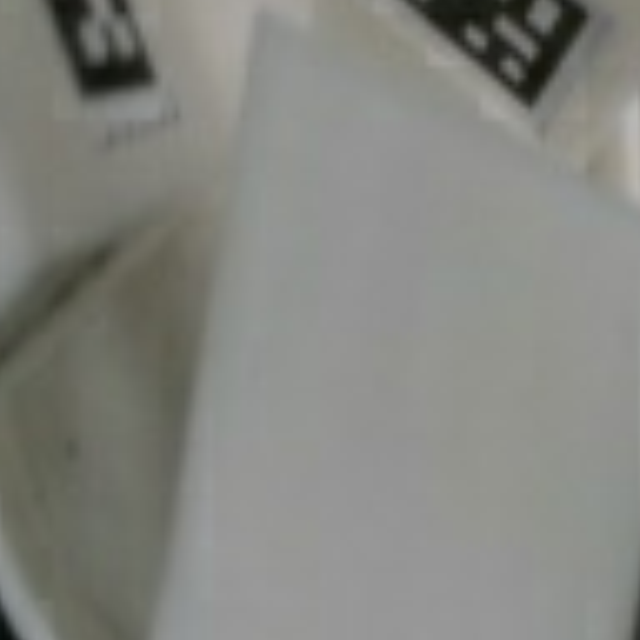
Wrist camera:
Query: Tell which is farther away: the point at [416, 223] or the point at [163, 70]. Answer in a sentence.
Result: Out of the point at [416, 223] and the point at [163, 70], the one further from the camera is the point at [163, 70].
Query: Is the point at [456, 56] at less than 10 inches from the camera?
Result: yes
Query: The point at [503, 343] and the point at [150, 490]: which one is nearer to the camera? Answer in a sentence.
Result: Of the two, the point at [503, 343] and the point at [150, 490], the one nearest the camera is the point at [503, 343].
